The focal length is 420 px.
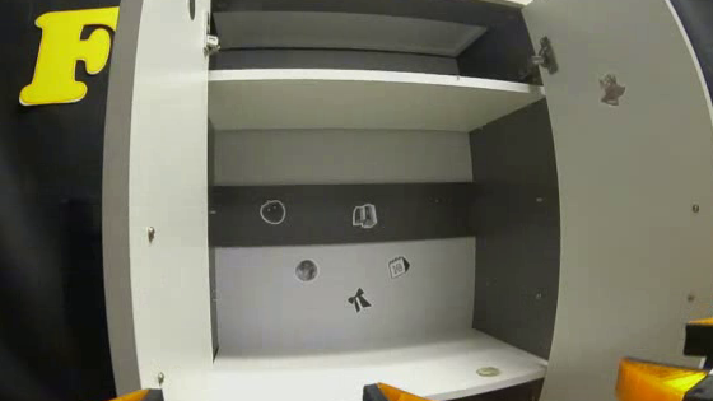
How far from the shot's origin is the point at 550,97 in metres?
0.550

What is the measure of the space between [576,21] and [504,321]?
21.79 inches

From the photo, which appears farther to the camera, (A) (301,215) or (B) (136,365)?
(A) (301,215)

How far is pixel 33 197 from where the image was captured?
724 mm

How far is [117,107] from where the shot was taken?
18.1cm

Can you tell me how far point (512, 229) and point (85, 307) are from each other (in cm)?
91.5

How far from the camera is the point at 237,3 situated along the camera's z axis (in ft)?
1.826

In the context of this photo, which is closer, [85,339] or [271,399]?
[271,399]

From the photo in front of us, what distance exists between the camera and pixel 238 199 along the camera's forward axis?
0.692 m

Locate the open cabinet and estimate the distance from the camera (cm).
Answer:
[339,158], 74.7 cm

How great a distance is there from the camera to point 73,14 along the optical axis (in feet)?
2.589

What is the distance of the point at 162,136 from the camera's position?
24.7 cm

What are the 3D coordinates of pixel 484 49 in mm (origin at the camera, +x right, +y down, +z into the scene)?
(266, -329, 725)

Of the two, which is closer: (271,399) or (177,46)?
(177,46)

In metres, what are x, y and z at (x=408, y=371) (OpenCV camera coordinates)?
(0.088, 0.282, 0.553)

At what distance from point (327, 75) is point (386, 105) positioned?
5.84 inches

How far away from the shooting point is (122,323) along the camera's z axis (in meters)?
0.170

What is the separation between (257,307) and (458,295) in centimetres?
39.4
